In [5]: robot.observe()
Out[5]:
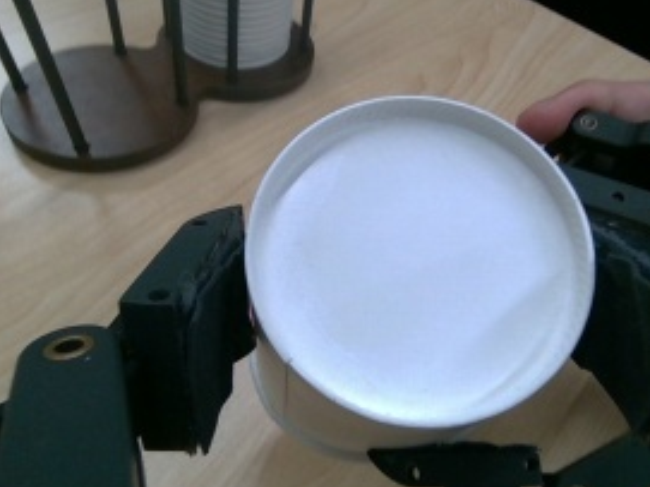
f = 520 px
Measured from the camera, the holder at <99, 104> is 31 cm away.
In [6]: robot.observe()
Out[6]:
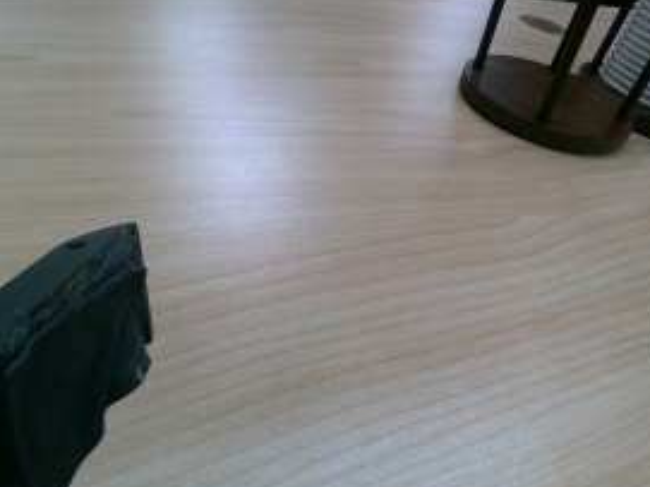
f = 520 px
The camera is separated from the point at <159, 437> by 12 cm.
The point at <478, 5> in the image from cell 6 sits 49 cm from the camera.
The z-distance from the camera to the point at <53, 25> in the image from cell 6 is 28 cm.
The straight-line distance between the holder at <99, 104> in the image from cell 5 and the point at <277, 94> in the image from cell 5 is 11 cm.
